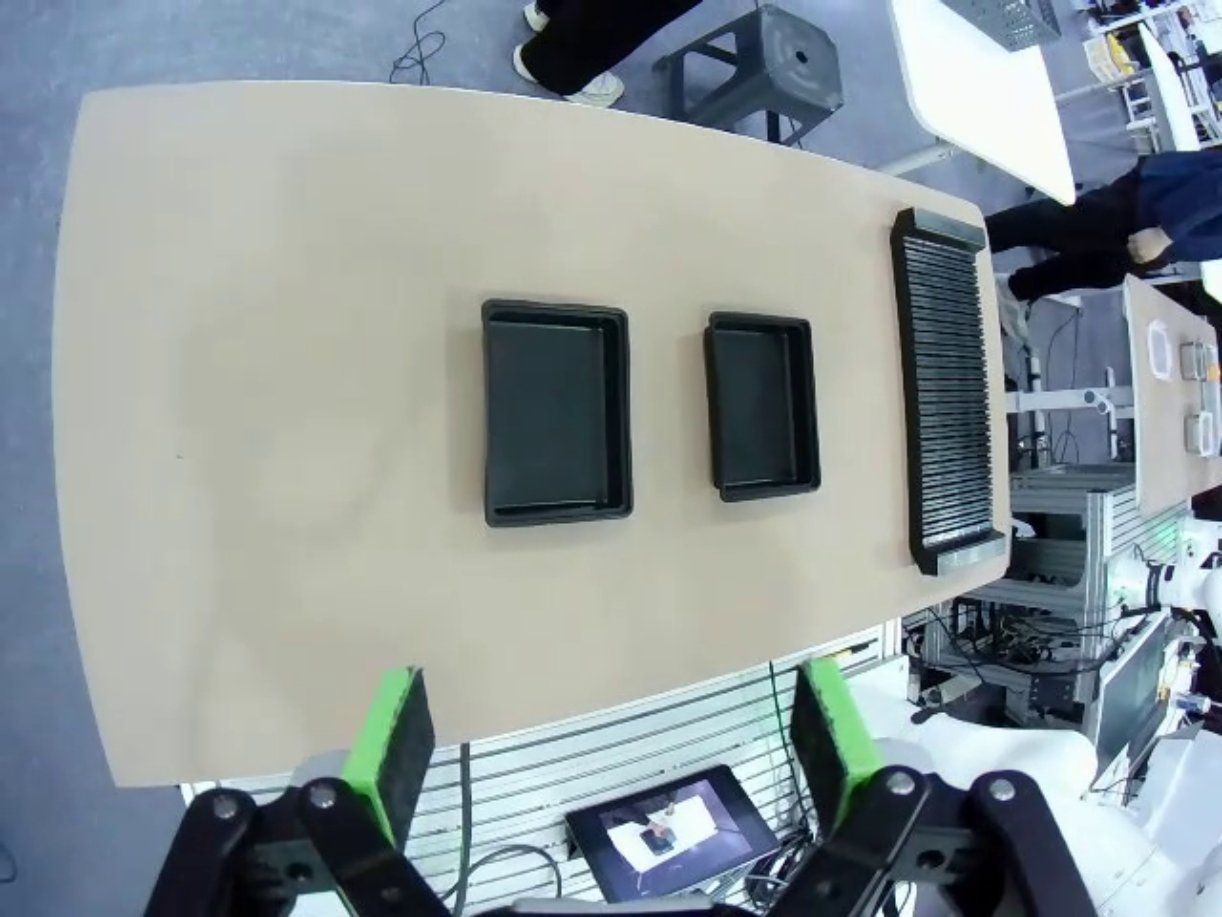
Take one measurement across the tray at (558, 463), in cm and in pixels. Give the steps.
Physical size ≈ 12.7 cm
Opposite edges: (488, 413), (629, 412)
Size in the image = √((629 - 488)² + (413 - 412)²) = 141 px
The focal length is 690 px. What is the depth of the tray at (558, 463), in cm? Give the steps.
Depth = focal length · physical size / size in the image = 690 · 12.7 / 141 = 62.1 cm
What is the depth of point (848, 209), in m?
0.79
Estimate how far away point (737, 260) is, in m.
0.71
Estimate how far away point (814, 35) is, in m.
1.42
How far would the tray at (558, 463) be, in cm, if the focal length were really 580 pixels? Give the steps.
Depth = focal length · physical size / size in the image = 580 · 12.7 / 141 = 52.2 cm
